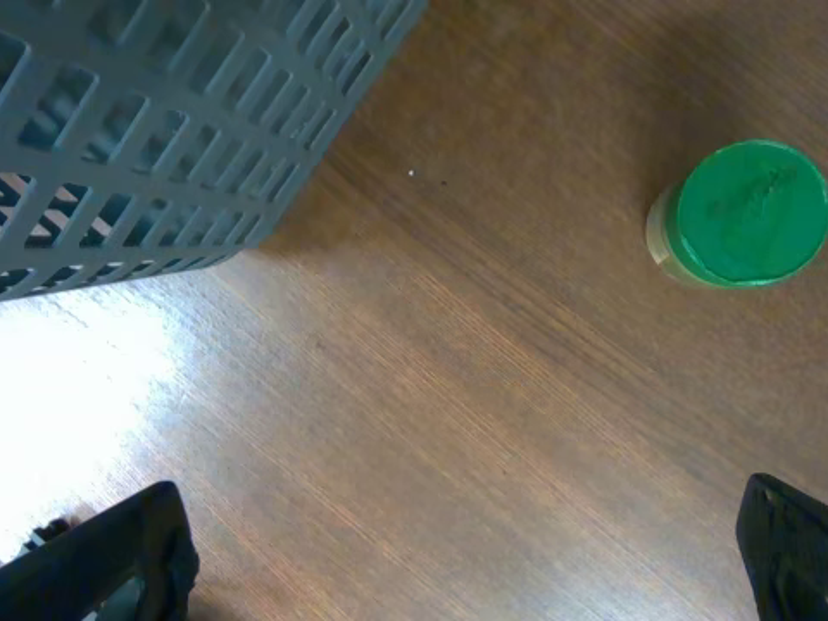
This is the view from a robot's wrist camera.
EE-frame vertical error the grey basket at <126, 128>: 2 inches up
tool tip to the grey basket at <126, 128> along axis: 5 inches
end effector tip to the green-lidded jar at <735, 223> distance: 8 inches
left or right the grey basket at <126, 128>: left
